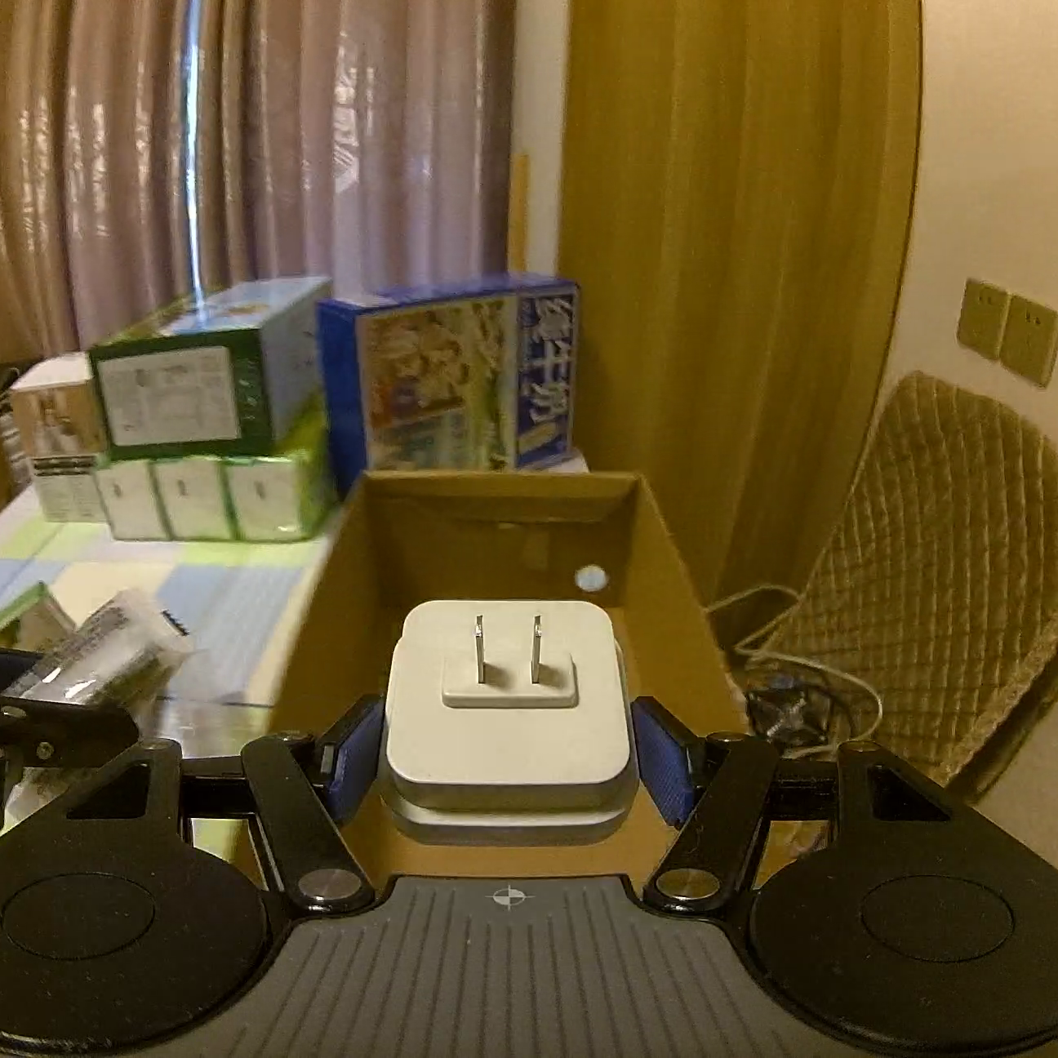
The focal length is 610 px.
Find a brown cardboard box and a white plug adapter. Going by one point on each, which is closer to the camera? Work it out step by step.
Brown cardboard box: pixel (420, 536), depth ~ 47.6 cm
White plug adapter: pixel (507, 743), depth ~ 11.7 cm
Comparison: 11.7 < 47.6
Answer: white plug adapter
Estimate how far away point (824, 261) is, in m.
0.67
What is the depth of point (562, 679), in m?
0.13
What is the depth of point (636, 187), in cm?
61.6
